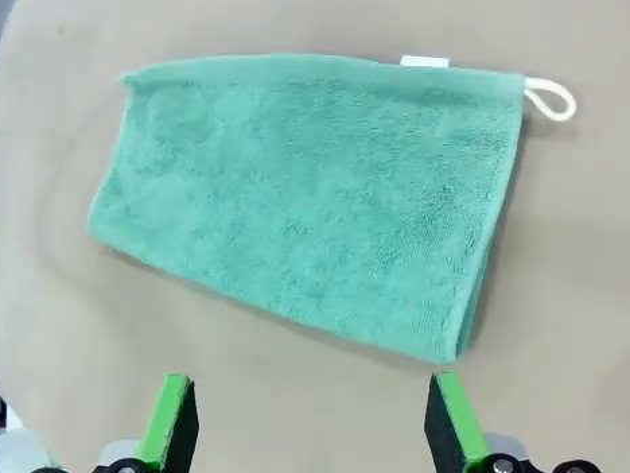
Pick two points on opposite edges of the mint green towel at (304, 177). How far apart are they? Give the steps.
Actual size: about 17.4 cm
Endpoints: (270, 310), (336, 57)
Size in pixels = sqrt((336 - 270)^2 + (310 - 57)^2) = 261 px
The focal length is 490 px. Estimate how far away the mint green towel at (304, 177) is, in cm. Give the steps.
Distance = focal length * actual size / size in pixels = 490 * 17.4 / 261 = 32.7 cm
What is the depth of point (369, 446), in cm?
29.5
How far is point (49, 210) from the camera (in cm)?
51.0
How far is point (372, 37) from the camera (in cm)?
30.6
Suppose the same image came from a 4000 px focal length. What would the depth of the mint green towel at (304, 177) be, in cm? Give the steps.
Distance = focal length * actual size / size in pixels = 4000 * 17.4 / 261 = 266.7 cm
